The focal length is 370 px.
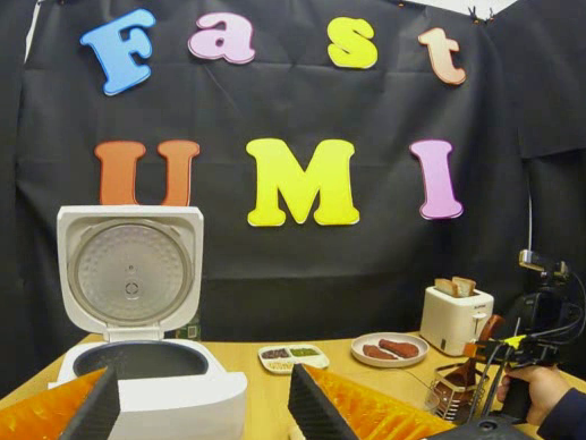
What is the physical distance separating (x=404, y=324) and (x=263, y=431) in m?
0.748

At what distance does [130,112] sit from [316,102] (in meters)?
0.565

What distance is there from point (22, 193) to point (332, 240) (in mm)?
948

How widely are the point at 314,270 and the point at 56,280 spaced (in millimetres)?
771

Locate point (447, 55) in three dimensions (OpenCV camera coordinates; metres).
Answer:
(0.603, -0.664, 1.123)

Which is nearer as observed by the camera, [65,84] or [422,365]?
[422,365]

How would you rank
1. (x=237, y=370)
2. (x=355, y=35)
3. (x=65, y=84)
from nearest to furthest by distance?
(x=237, y=370), (x=65, y=84), (x=355, y=35)

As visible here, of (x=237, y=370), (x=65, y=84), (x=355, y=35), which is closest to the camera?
(x=237, y=370)

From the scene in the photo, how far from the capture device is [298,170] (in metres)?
1.049

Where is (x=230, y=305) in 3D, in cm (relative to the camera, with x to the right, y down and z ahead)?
(-17.0, 27.8, 99.4)

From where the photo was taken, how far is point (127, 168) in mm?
951

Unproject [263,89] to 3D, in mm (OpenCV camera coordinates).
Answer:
(-75, -447, 1027)

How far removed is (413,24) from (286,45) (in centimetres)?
53.3

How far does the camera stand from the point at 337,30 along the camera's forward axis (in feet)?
3.537

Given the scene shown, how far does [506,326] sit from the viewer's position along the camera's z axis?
1.024m

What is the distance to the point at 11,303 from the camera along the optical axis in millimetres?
775

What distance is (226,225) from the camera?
1.005m

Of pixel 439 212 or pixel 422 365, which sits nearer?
pixel 422 365

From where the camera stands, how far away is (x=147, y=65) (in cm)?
96.6

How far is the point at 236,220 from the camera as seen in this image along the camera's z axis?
101.2 centimetres

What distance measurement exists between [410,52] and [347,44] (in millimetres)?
238

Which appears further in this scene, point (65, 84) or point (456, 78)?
point (456, 78)

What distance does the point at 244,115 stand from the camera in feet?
3.352
